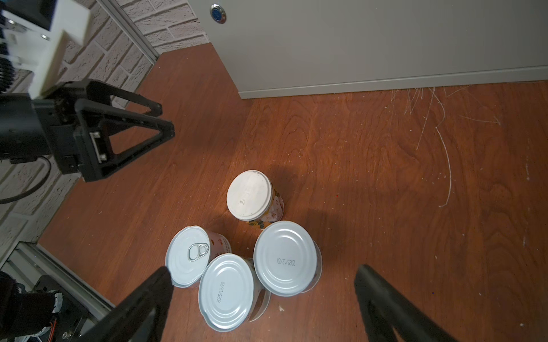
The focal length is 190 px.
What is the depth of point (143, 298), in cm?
7.4
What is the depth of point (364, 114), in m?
0.33
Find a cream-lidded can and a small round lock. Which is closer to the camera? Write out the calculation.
Cream-lidded can: pixel (254, 200), depth: about 25.1 cm
Small round lock: pixel (217, 13), depth: about 29.8 cm
Compare the depths: 25.1 < 29.8
Closer to the camera: cream-lidded can
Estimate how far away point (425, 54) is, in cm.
27.2
